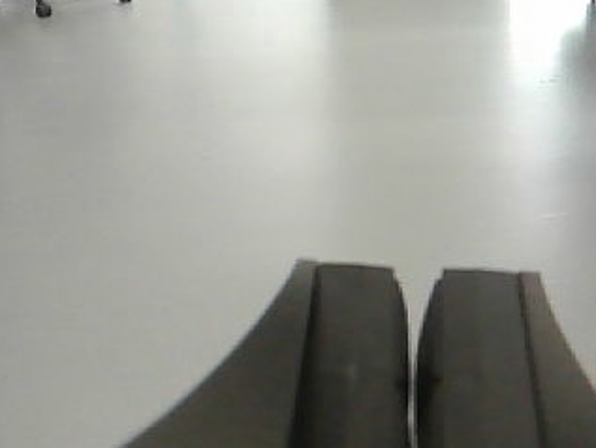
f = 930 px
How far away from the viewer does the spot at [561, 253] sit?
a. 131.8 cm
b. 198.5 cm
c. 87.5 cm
b
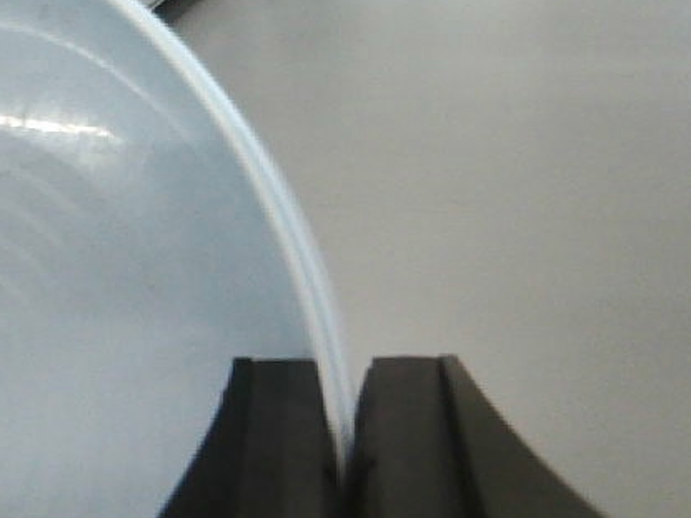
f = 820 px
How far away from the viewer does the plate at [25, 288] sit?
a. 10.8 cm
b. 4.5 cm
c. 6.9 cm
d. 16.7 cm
d
